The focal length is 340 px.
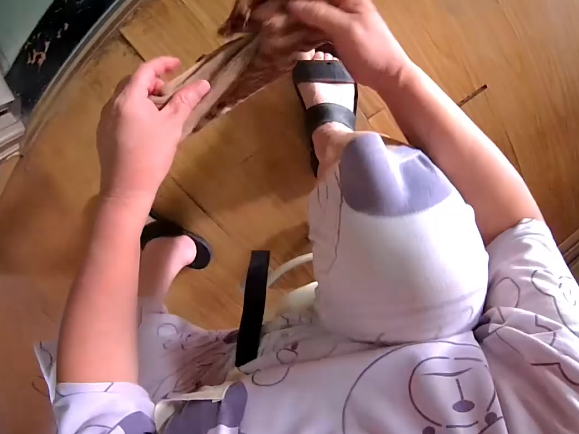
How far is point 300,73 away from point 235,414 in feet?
1.685

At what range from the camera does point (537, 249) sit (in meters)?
0.239

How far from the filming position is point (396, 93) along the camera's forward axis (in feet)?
0.897

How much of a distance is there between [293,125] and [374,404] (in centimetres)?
53.7

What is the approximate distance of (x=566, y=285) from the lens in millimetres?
204

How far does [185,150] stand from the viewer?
2.198 feet

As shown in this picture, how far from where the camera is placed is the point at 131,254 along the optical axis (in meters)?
0.263

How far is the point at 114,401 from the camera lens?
0.246m

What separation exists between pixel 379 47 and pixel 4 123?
0.824m

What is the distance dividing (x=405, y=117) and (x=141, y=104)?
0.226 metres

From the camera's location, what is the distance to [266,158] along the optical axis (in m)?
0.670

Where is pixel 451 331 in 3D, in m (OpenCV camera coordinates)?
(0.114, 0.083, 0.215)

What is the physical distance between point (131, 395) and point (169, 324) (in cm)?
24.1

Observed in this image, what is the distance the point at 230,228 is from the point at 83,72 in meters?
0.472

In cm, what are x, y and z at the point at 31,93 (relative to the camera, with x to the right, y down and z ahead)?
(-58.5, -26.4, 56.6)

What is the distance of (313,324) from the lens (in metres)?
0.394

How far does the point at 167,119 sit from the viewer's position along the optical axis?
0.836 ft

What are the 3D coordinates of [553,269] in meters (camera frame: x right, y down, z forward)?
(0.218, 0.048, 0.219)
